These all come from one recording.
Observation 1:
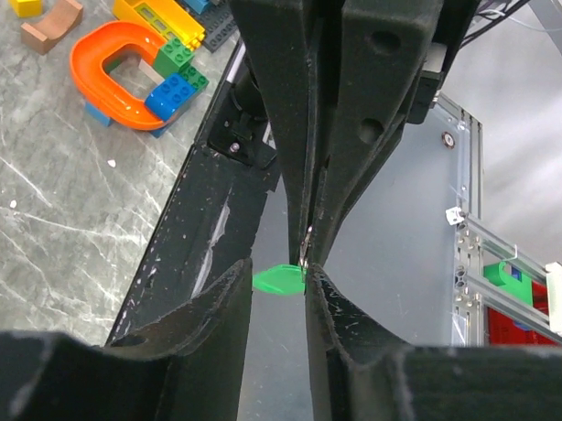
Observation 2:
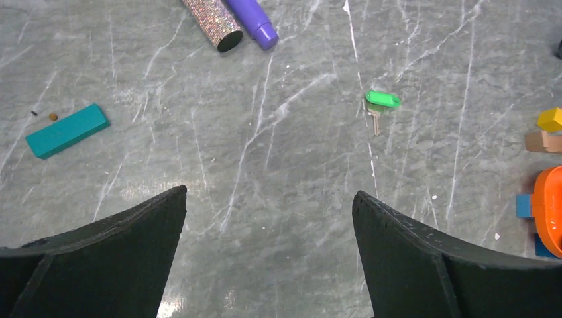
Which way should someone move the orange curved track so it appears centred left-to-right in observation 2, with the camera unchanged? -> Left
